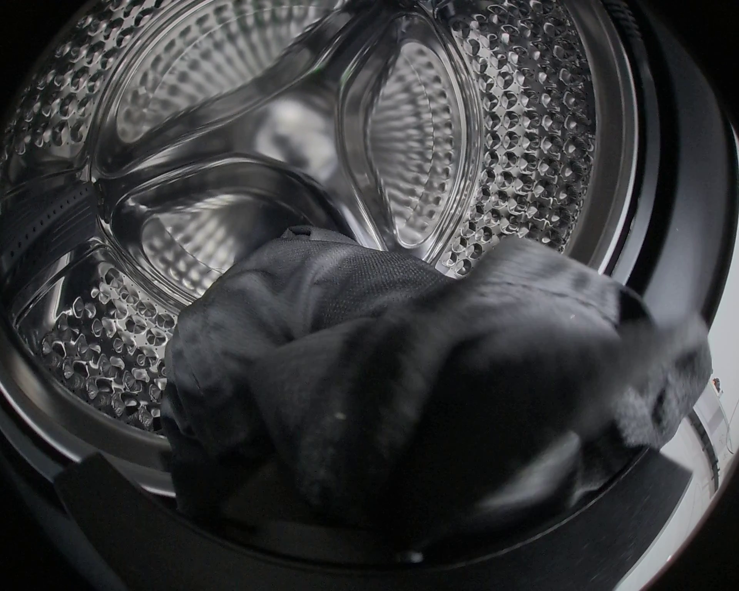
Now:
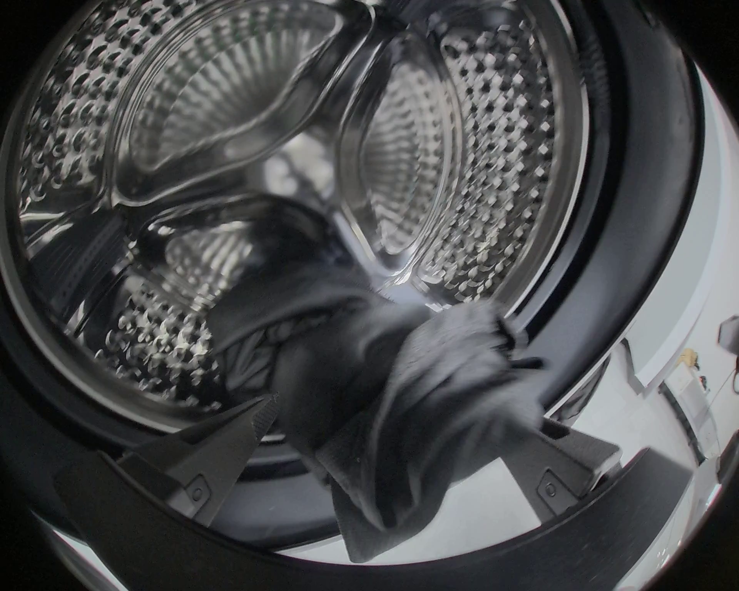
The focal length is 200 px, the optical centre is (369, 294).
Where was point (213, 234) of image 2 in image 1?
[191, 212]
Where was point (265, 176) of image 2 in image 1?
[255, 137]
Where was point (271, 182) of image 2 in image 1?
[262, 143]
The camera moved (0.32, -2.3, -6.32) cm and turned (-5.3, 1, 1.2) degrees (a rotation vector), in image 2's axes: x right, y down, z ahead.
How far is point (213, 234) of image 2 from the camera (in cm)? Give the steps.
In image 1: (191, 212)
Lens distortion: too large to triangulate
Depth: about 22.0 cm
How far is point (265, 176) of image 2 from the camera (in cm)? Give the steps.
In image 1: (255, 137)
Lens distortion: too large to triangulate
Depth: about 19.4 cm
